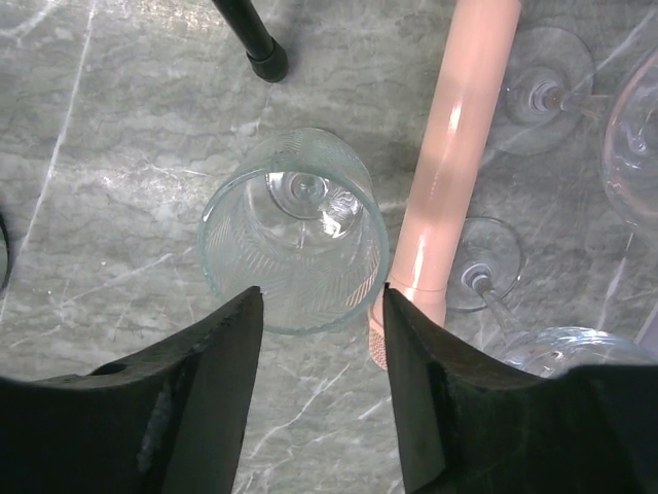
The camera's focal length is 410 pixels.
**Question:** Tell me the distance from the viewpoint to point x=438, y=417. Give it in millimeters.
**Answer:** Seen from the camera, point x=438, y=417 lies at a depth of 65 mm.

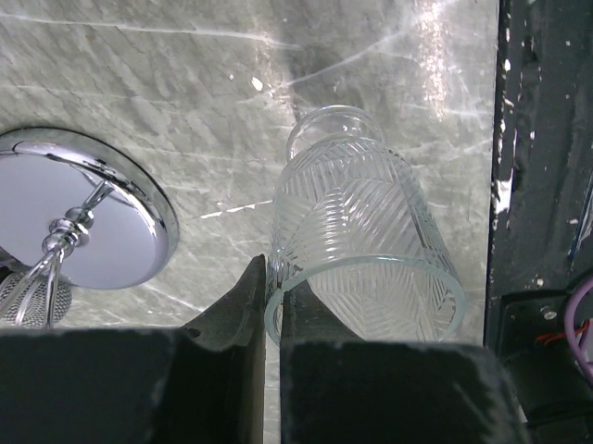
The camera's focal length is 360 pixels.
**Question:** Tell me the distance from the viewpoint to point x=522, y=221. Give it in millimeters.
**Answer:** Seen from the camera, point x=522, y=221 lies at a depth of 273 mm.

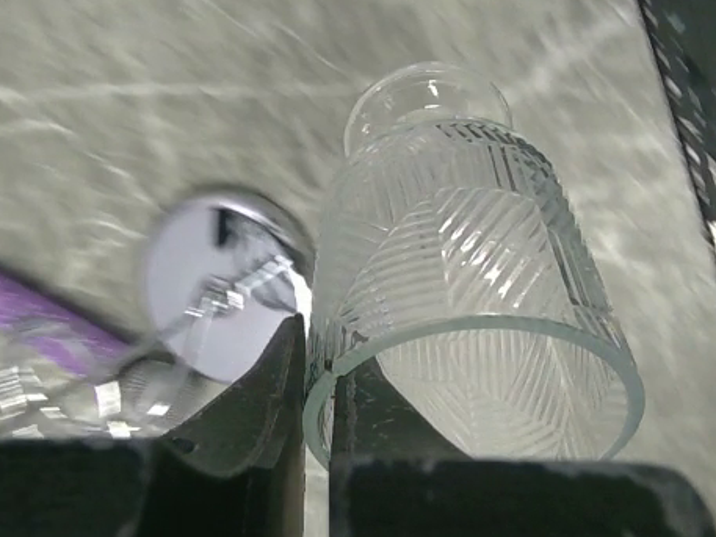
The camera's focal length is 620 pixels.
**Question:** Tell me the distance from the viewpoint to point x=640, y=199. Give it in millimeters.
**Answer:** Seen from the camera, point x=640, y=199 lies at a depth of 349 mm.

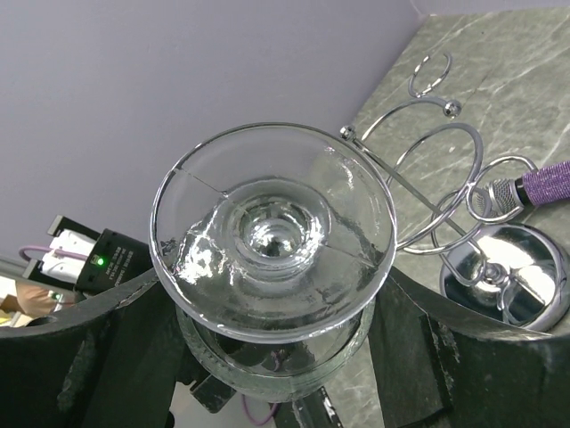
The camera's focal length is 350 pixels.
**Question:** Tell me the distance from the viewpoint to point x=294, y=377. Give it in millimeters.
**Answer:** Seen from the camera, point x=294, y=377 lies at a depth of 108 mm.

